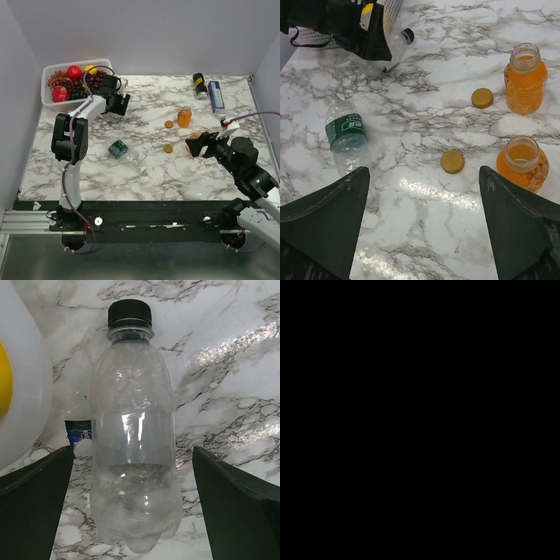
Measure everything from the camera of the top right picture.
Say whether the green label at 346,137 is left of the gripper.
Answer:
Yes.
